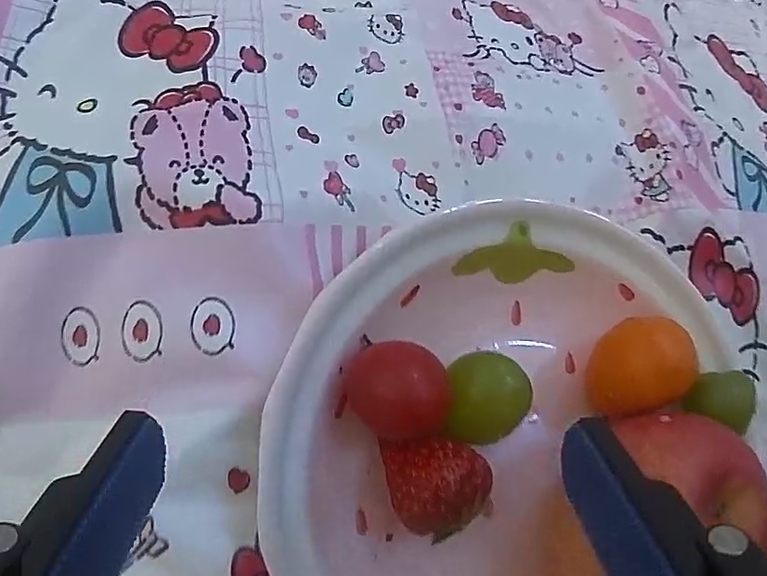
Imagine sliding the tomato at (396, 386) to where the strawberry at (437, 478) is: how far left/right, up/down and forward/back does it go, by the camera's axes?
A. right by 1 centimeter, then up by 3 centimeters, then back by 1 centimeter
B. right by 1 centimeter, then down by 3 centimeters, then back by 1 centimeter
B

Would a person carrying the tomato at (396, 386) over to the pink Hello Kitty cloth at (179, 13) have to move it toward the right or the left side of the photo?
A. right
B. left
B

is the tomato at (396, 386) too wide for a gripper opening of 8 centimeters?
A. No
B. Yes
A

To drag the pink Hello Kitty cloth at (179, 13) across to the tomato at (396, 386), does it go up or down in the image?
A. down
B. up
A

